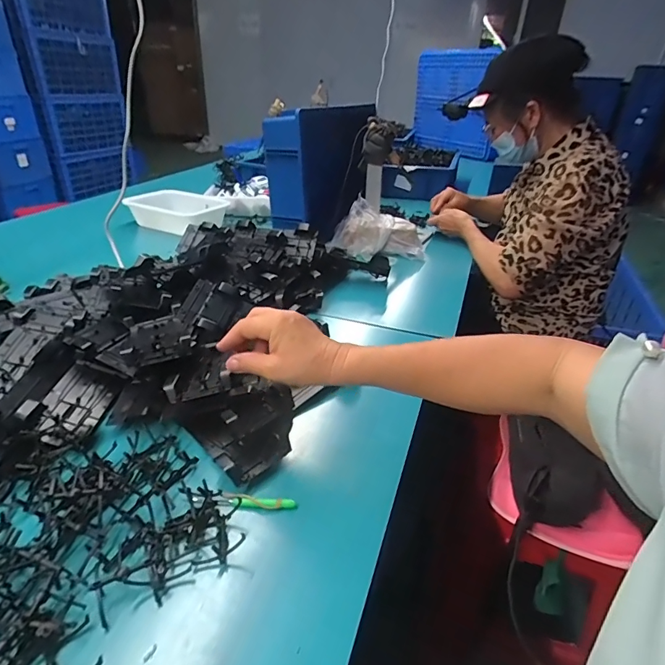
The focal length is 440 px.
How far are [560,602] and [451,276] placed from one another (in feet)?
2.181

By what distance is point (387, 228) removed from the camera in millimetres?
1026

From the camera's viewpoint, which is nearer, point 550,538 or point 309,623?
point 309,623

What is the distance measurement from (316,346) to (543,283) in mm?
776

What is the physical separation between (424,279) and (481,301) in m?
0.199

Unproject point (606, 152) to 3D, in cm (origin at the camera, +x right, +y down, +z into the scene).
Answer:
(57.3, -37.6, 91.2)

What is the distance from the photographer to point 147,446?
0.511m

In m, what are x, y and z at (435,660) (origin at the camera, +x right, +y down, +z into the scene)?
(0.195, 0.621, 0.826)

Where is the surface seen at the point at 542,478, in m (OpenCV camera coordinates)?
(0.329, 0.229, 0.685)

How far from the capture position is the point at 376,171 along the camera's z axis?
1.094 meters

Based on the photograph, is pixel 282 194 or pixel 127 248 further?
pixel 127 248

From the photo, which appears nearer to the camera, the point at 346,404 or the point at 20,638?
the point at 20,638

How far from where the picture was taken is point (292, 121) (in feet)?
2.949

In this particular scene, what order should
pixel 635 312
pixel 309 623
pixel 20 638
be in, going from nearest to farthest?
pixel 20 638 < pixel 309 623 < pixel 635 312

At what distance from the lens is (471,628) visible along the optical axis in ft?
2.764

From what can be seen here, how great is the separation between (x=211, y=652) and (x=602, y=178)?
40.06 inches

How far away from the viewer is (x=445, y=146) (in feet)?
8.181

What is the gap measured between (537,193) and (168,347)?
2.704ft

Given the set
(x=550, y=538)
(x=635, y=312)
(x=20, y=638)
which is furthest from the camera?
(x=635, y=312)

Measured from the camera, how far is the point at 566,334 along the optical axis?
1.060m

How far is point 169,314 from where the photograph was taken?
638 mm

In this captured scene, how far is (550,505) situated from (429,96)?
2228mm

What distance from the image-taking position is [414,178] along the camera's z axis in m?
1.465
